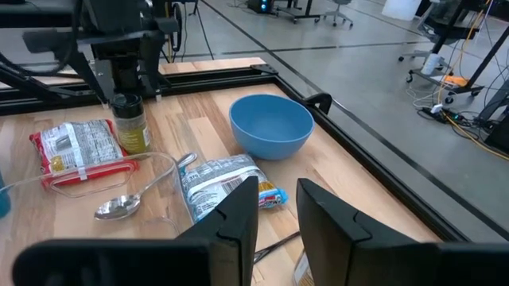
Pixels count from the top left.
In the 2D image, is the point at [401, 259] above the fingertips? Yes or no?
No

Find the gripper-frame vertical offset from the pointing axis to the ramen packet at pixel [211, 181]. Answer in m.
0.119 m down

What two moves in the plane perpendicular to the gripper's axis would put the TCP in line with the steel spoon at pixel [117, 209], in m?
0.191 m to the left, 0.142 m down

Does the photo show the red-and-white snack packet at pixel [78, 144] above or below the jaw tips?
Above

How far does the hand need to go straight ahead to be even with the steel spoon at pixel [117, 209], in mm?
189 mm

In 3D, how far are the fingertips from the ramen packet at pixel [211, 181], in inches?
10.3 in

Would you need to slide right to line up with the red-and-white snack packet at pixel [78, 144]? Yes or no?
No

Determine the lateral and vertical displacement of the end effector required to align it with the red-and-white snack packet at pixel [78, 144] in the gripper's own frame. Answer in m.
0.280 m to the left, 0.081 m down

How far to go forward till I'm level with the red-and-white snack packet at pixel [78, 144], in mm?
271 mm

